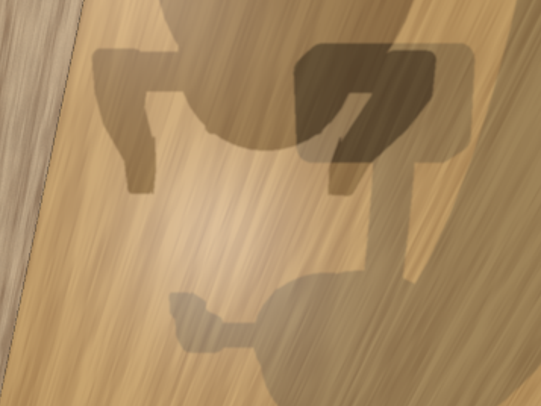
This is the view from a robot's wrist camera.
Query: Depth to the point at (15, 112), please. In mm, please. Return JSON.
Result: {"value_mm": 200}
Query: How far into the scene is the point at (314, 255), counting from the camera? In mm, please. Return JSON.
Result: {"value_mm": 223}
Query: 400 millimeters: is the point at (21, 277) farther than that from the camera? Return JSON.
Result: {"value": false}
